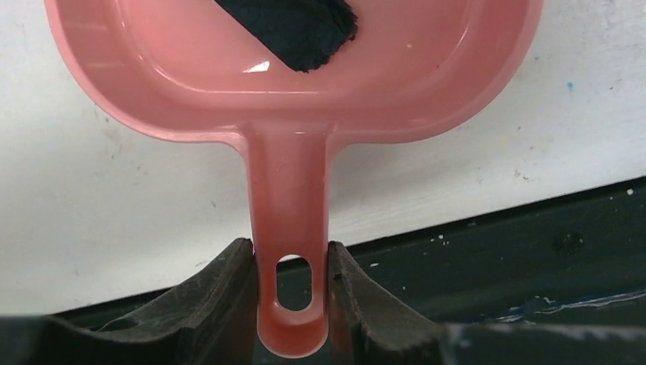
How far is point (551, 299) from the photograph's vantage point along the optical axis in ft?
0.726

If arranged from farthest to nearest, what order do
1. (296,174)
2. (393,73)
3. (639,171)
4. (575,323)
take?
(575,323)
(639,171)
(393,73)
(296,174)

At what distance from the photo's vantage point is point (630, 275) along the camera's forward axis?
0.213m

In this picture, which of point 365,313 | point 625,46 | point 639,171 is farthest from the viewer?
point 639,171

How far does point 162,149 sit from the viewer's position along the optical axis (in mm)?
188

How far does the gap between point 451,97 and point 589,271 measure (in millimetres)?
146

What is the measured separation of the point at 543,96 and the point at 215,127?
0.136 meters

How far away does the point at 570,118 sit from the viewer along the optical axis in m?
0.179

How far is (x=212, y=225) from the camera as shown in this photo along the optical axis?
20.6cm

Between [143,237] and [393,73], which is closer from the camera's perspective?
[393,73]

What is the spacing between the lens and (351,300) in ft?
0.285

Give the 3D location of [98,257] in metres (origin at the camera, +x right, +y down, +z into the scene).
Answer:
(-0.123, 0.041, 0.216)

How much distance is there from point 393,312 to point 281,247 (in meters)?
0.058

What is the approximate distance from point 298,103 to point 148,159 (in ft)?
0.287

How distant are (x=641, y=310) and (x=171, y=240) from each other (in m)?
0.254

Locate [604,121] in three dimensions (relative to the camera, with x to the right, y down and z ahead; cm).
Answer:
(12.0, -2.6, 18.0)

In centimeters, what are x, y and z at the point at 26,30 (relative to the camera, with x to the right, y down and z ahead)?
(-12.3, -6.3, 16.5)

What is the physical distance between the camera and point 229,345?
8.6 cm

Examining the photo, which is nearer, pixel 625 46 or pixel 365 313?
pixel 365 313

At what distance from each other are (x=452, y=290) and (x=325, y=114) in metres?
0.135

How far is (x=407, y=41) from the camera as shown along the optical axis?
14.2cm

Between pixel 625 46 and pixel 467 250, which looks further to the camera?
pixel 467 250

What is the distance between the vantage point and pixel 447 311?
226 millimetres
